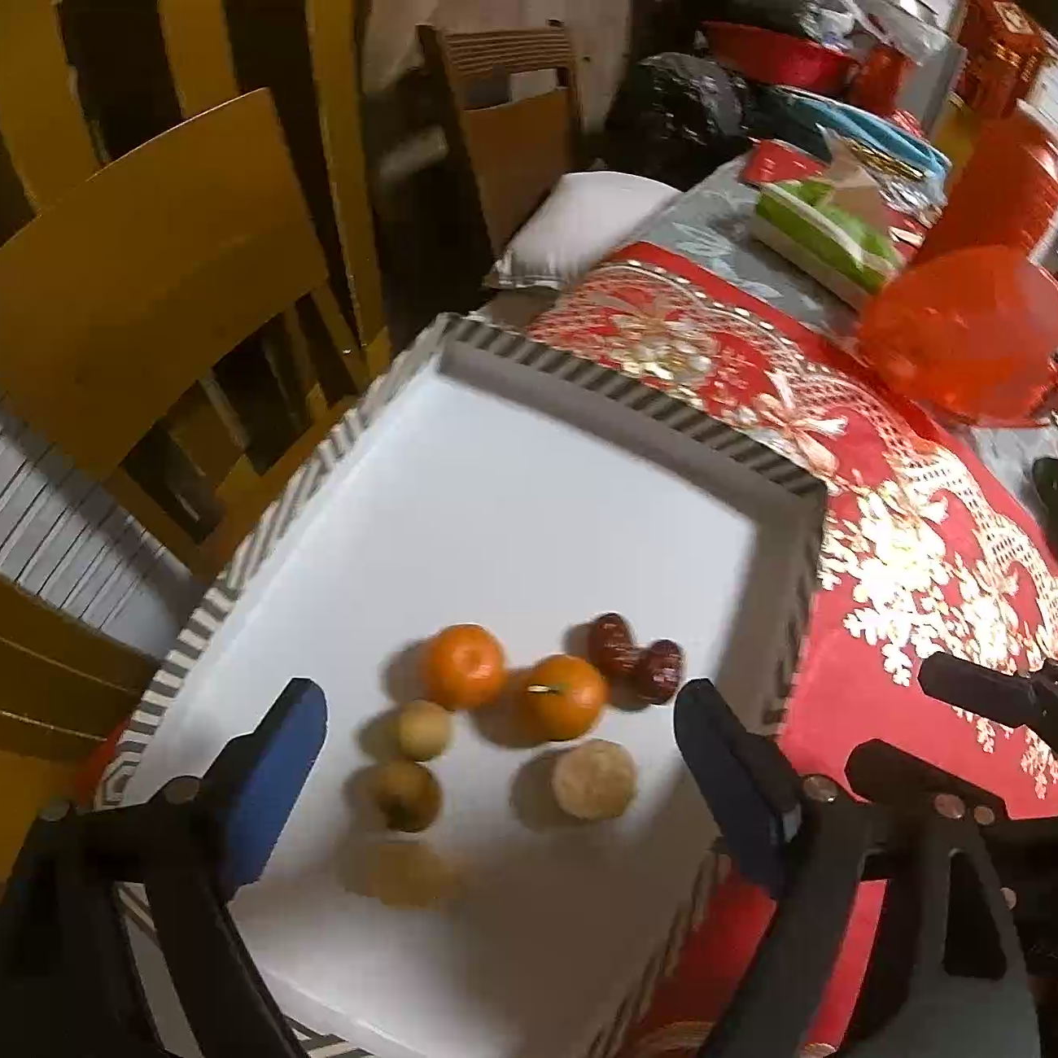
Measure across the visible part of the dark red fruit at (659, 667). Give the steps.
Actual size ~ 2.6 cm
Opposite edges: (650, 701), (667, 639)
Apparent size = sqrt((667 - 650)**2 + (701 - 639)**2) = 64 px
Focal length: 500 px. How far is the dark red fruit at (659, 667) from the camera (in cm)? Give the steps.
Depth = focal length * actual size / apparent size = 500 * 2.6 / 64 = 20.3 cm
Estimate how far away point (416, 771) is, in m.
0.167
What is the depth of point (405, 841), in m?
0.172
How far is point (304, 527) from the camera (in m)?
0.223
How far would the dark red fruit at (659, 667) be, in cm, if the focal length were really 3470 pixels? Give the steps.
Depth = focal length * actual size / apparent size = 3470 * 2.6 / 64 = 141.0 cm
